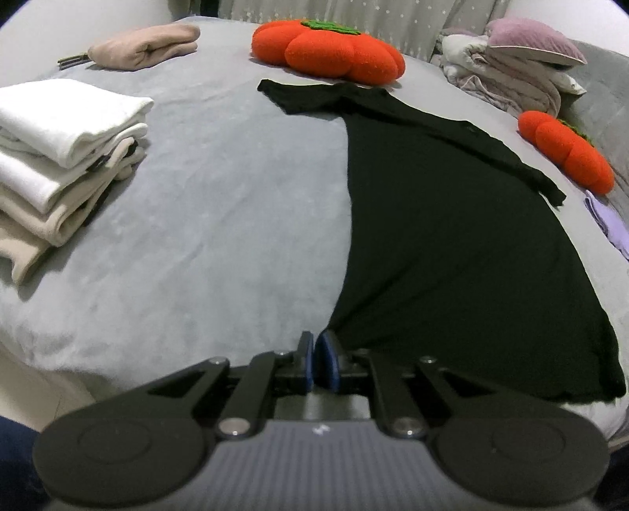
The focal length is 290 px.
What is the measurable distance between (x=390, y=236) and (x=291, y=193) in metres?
0.094

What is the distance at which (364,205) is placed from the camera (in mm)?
259

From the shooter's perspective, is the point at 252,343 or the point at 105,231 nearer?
the point at 252,343

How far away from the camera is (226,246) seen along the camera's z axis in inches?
8.00

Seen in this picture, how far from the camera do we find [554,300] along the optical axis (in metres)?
0.247

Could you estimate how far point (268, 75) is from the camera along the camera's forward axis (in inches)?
18.82

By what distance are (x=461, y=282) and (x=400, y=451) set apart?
20.6cm

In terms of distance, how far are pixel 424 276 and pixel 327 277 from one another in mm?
79

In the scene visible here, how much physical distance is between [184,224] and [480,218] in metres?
0.303

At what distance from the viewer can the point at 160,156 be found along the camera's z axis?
25.8 cm

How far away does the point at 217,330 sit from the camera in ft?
0.532

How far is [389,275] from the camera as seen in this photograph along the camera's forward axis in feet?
0.696

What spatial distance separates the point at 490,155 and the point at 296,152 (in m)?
0.366

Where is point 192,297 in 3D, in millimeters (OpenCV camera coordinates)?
(-80, 17, 172)

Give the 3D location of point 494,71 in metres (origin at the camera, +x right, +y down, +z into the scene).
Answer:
(0.705, -0.803, 0.824)

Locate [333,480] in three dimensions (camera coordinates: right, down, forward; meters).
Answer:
(0.002, 0.038, 0.043)

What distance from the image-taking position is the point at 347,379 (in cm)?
9.6

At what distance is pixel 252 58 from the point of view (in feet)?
1.818

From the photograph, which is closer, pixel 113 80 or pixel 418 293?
pixel 418 293

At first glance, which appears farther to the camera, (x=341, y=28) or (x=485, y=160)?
(x=341, y=28)

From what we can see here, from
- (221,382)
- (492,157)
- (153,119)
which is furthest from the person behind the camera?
(492,157)

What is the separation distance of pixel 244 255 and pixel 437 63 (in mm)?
2501

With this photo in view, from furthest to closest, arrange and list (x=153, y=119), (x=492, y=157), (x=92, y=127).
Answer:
(x=492, y=157)
(x=153, y=119)
(x=92, y=127)
